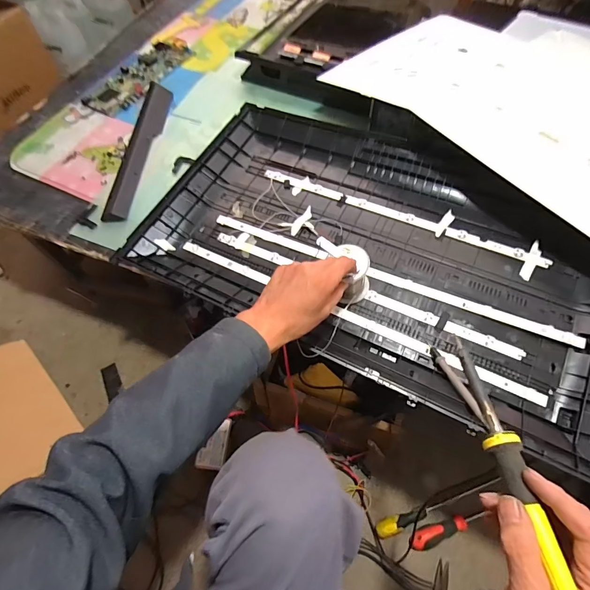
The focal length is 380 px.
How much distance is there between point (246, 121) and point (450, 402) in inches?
24.65

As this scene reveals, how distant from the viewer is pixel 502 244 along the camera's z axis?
58.0 centimetres

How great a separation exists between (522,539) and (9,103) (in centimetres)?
143.3

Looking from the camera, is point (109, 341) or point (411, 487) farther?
point (109, 341)

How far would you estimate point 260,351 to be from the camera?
0.406 meters

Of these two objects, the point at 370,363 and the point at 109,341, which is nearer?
the point at 370,363

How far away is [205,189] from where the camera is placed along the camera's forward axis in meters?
0.694

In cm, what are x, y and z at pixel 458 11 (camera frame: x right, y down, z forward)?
(45.5, -78.8, 104.7)

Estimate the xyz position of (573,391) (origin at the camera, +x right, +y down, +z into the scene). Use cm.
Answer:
(34.6, 12.0, 46.7)

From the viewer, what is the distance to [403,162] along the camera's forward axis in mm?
657

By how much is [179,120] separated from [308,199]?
37.7 cm

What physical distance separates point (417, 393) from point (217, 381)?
0.255 m

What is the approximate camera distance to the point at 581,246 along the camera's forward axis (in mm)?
555

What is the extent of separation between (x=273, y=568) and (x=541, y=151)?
660 mm

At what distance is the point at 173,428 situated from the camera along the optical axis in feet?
1.135

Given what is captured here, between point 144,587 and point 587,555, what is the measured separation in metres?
0.666

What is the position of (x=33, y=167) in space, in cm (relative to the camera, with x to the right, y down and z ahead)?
(-53.3, -25.9, 76.6)

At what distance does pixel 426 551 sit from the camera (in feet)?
2.166

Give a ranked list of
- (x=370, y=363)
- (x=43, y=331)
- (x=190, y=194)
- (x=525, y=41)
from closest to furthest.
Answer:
(x=370, y=363)
(x=190, y=194)
(x=525, y=41)
(x=43, y=331)

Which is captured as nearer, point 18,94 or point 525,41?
point 525,41

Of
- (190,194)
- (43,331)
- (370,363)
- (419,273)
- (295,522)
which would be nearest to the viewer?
(295,522)

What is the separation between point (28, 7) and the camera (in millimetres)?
1223

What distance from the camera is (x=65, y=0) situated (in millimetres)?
1246
